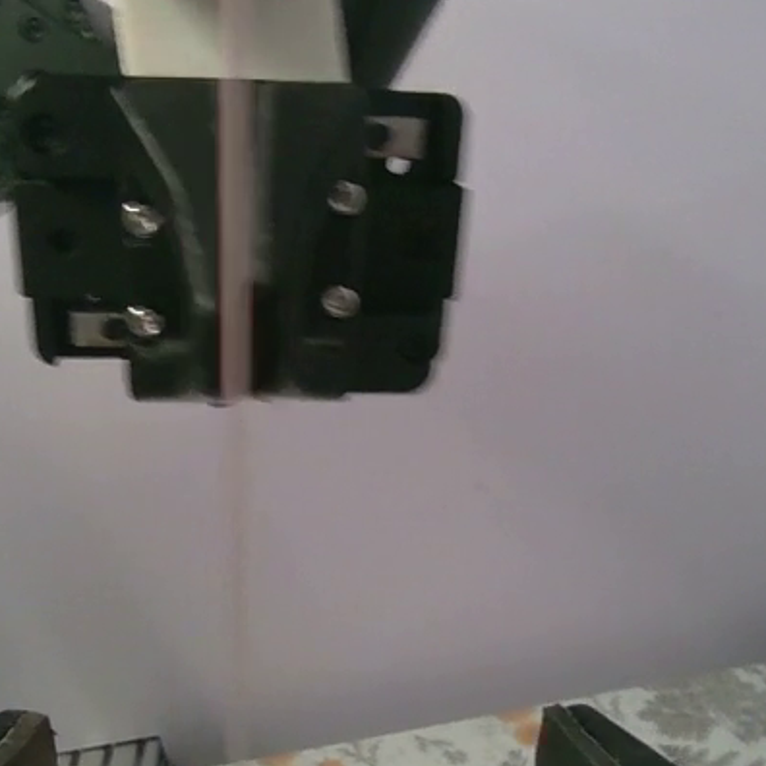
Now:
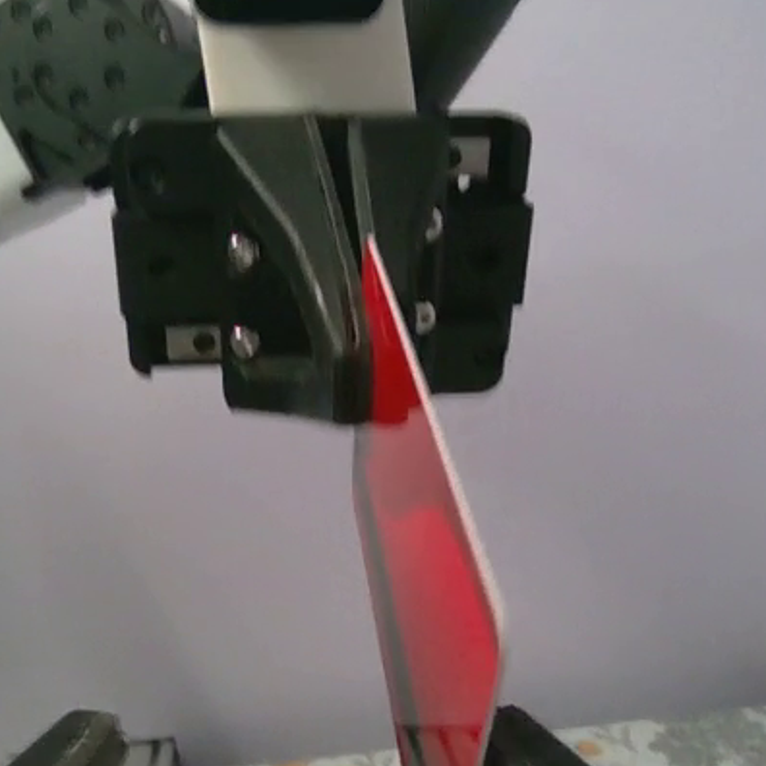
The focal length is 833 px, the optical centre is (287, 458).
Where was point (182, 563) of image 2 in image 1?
[150, 562]
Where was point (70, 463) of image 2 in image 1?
[24, 468]
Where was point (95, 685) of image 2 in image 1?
[68, 693]
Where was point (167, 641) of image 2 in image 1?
[141, 640]
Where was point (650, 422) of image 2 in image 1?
[623, 383]
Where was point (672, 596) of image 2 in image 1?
[656, 559]
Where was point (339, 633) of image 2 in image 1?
[317, 620]
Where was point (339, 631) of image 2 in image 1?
[317, 618]
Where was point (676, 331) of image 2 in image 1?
[644, 287]
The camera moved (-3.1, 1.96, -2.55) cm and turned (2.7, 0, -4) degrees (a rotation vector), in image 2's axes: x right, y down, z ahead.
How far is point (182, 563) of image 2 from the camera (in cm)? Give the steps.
Match in image 1: (150, 562)
Lens distortion: small
With the camera's turn undone = (150, 562) rotated by (-2.7, 0, 4) degrees = (141, 592)
Disparity in x = 141 - 182 = -41 px
Pixels from centre = 141 - 287 = -146 px
Depth = (focal length * move right - pixels from centre * move ahead) / disparity = (833 * (-3.1) - (-146) * (-2.55)) / (-41) = (-2582.3 - 372.3) / (-41) = -2954.6 / (-41) = 72.1 cm
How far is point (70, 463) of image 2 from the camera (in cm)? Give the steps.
Match in image 1: (24, 468)
Lens distortion: small
With the camera's turn undone = (24, 468) rotated by (-2.7, 0, 4) degrees = (22, 489)
Disparity in x = 22 - 70 = -48 px
Pixels from centre = 22 - 287 = -265 px
Depth = (focal length * move right - pixels from centre * move ahead) / disparity = (833 * (-3.1) - (-265) * (-2.55)) / (-48) = (-2582.3 - 675.75) / (-48) = -3258.05 / (-48) = 67.9 cm
